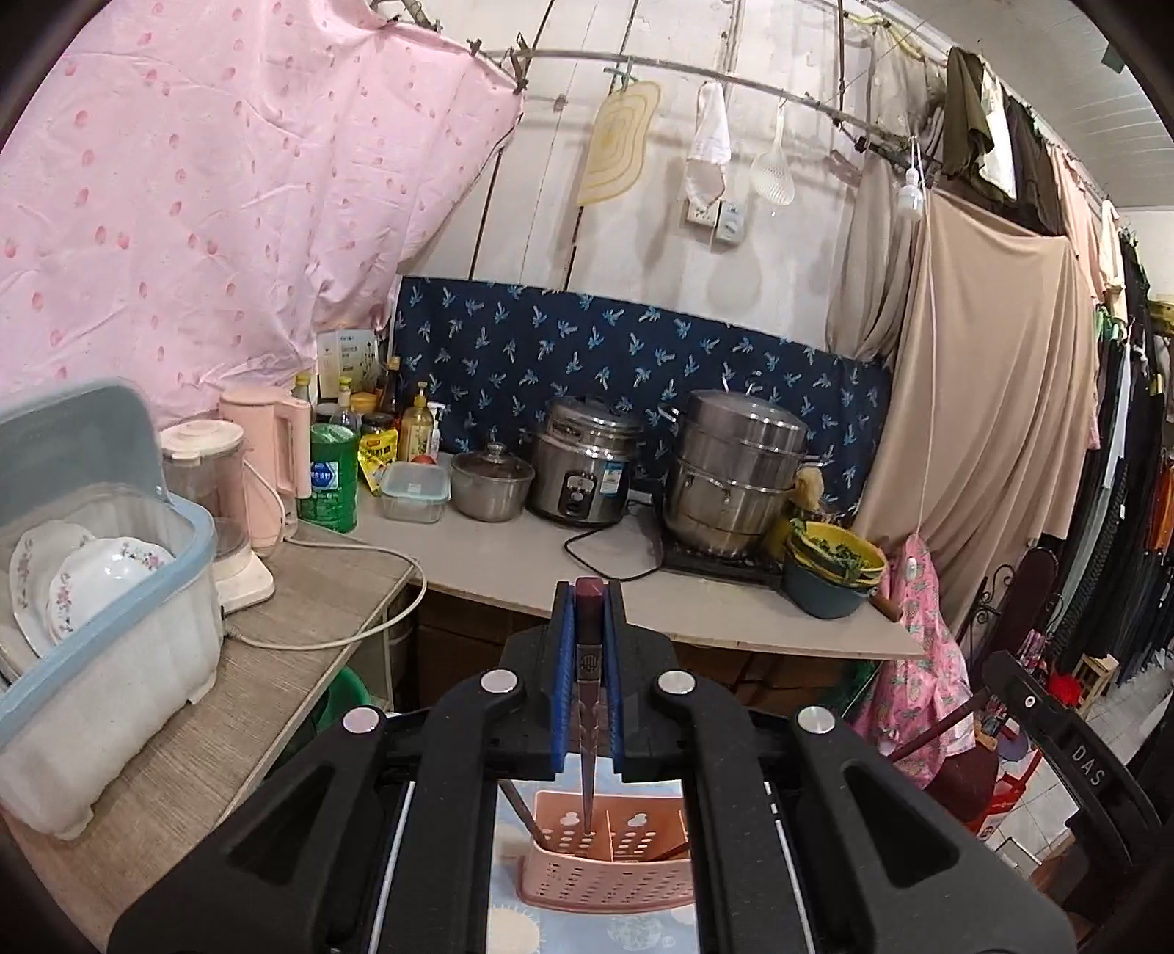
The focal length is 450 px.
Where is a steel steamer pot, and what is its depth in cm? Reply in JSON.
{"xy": [739, 448], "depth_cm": 84.6}
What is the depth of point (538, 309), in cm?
113.1
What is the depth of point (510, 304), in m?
1.13
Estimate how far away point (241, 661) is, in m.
0.38
